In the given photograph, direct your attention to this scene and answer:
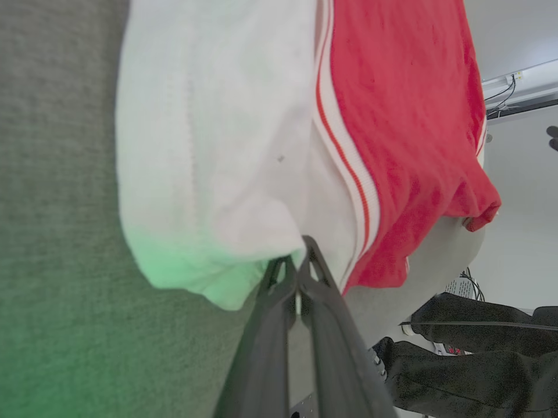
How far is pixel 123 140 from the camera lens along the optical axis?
0.078 metres

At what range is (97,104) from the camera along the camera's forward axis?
0.077 metres

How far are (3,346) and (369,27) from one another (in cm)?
18.7

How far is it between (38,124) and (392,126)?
14.2cm

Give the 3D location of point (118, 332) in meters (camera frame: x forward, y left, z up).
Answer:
(0.090, 0.049, -0.038)

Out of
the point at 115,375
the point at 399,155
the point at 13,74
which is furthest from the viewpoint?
the point at 399,155

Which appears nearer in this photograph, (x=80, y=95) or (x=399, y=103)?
(x=80, y=95)

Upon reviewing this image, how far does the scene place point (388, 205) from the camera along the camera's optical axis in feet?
0.437

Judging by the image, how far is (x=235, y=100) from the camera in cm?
8.3

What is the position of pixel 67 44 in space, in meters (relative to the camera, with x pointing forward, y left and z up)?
(0.071, 0.052, 0.041)

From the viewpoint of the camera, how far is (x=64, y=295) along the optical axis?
0.263ft

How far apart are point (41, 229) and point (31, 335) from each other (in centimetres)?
2.8

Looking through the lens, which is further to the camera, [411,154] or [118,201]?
[411,154]

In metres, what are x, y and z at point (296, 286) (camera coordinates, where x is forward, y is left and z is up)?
(0.085, -0.005, -0.023)

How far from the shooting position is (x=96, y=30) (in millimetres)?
75

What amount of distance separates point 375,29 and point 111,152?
0.465ft

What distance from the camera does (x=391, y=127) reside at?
0.146m

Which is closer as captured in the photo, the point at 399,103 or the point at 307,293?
the point at 307,293

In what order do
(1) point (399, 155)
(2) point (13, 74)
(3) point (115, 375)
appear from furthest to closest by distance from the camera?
(1) point (399, 155), (3) point (115, 375), (2) point (13, 74)

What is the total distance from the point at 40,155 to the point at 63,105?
0.045 ft

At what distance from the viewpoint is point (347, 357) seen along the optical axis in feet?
0.207

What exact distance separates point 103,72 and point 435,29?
21.8 cm

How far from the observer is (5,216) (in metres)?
0.070
